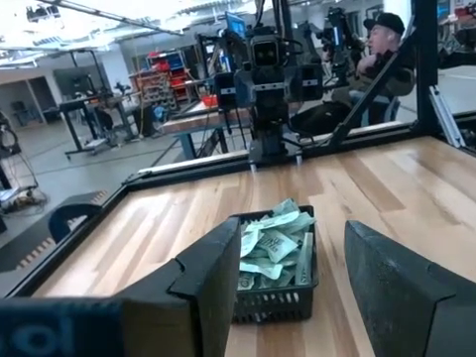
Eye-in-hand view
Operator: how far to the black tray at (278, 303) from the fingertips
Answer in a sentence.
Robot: It's 21.1cm.
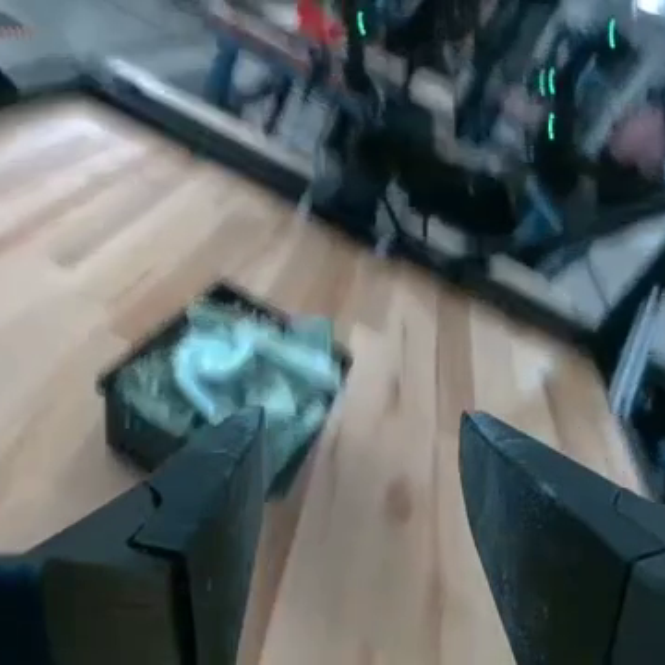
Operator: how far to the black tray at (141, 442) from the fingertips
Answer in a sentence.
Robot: It's 23.9cm.
